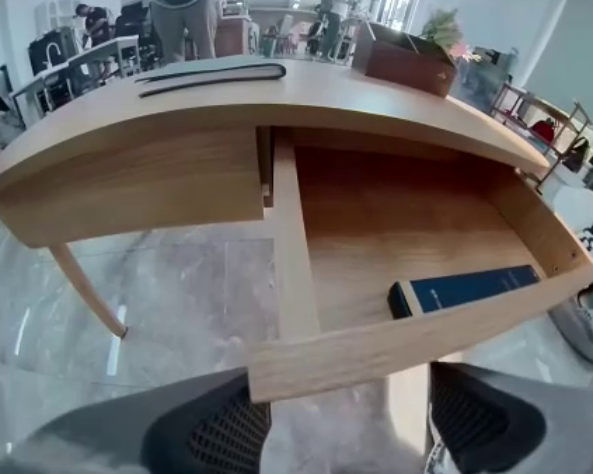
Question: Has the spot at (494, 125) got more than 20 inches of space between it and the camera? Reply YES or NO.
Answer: NO

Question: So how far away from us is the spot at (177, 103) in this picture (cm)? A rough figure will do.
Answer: 14 centimetres

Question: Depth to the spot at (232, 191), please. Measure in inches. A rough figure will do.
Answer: 8 inches

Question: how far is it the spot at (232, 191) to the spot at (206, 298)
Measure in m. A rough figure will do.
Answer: 0.39 metres

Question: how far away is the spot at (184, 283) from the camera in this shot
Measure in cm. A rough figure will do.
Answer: 53 centimetres

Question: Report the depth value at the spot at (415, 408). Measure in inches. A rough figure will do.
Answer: 12 inches

